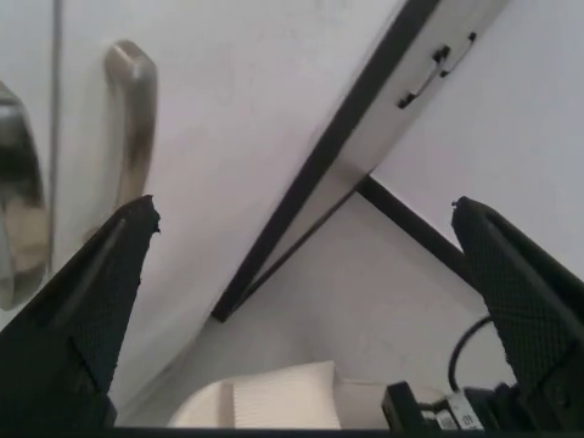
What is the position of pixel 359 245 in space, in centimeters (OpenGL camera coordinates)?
(18.7, -7.3, -112.3)

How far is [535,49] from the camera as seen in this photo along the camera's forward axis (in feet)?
2.788

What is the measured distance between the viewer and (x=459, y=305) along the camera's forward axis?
1.189m

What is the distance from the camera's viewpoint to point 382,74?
0.409m

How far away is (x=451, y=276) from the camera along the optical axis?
1.248 m

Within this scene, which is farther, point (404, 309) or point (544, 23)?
point (404, 309)

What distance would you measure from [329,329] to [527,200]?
1.932 feet

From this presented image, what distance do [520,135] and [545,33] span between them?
0.710 feet

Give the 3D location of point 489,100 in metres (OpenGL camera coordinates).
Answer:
(0.453, 0.273, -0.934)

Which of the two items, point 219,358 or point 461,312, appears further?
point 461,312

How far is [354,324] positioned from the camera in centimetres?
96.3

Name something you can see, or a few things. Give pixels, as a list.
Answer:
- handles (134, 122)

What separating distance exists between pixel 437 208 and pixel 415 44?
0.771 metres

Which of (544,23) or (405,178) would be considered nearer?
(544,23)

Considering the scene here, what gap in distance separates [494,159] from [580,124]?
0.591 feet

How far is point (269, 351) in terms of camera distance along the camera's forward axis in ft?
2.674

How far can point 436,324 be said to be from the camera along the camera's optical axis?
1097 millimetres

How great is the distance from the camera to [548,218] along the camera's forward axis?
3.312 ft
